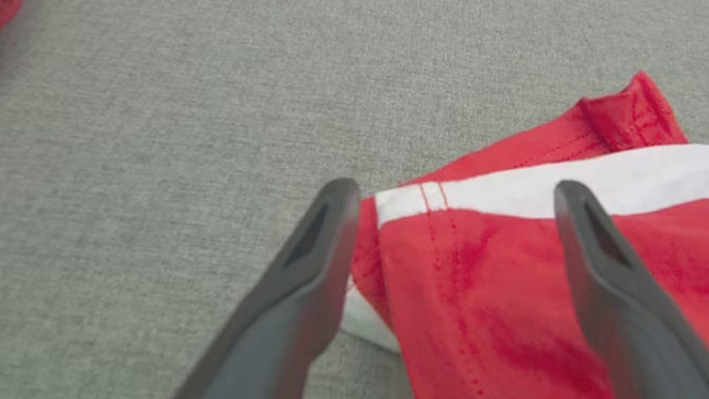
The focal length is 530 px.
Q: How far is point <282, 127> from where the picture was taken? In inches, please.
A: 7.4 in
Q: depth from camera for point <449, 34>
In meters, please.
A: 0.221 m
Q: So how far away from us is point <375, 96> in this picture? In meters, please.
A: 0.196 m
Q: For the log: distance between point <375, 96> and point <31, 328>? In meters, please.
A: 0.120 m
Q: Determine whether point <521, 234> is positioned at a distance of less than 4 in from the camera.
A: no
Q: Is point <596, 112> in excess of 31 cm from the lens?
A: no
